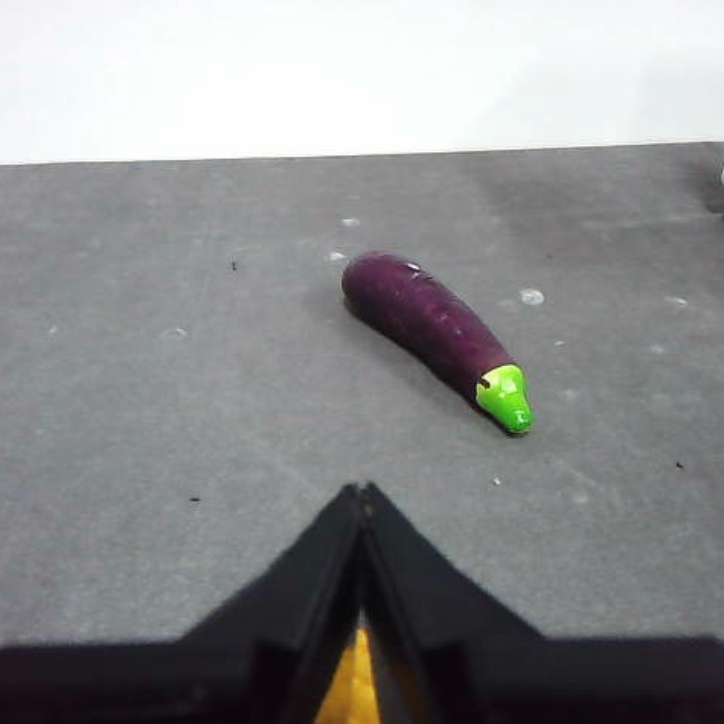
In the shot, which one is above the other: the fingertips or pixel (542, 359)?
pixel (542, 359)
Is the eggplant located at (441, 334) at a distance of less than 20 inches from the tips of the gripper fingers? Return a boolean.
true
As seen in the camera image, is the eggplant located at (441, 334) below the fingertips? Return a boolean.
false
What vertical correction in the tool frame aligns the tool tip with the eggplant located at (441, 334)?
1.6 inches down
